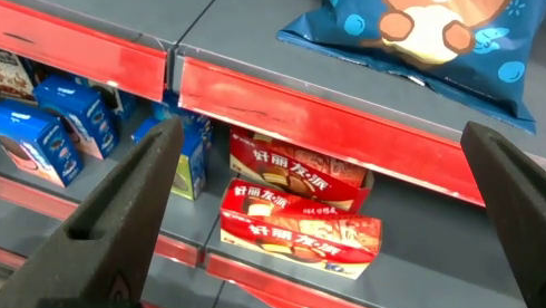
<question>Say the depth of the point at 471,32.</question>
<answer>23.6 cm.</answer>
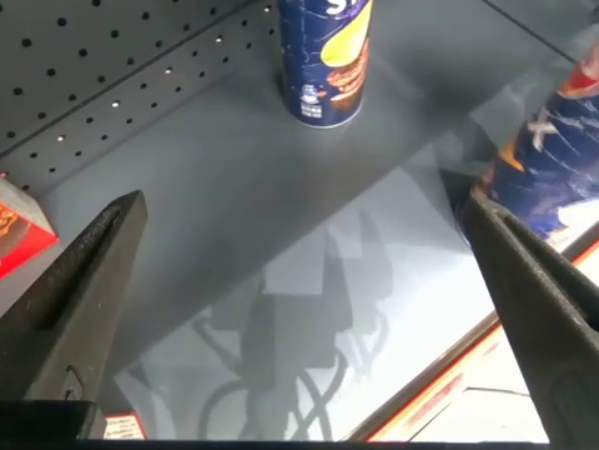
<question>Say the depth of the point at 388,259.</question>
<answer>29.9 cm.</answer>
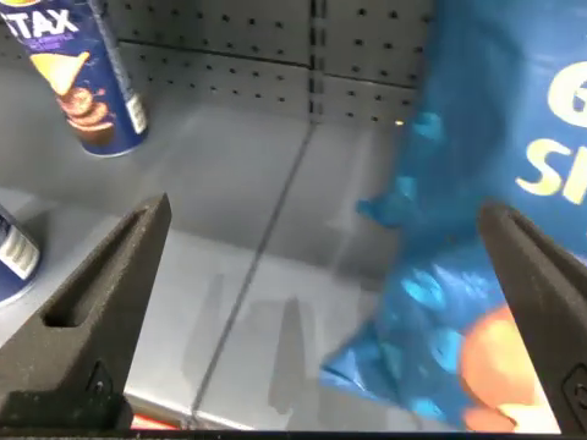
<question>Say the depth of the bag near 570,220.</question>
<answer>15.2 cm.</answer>
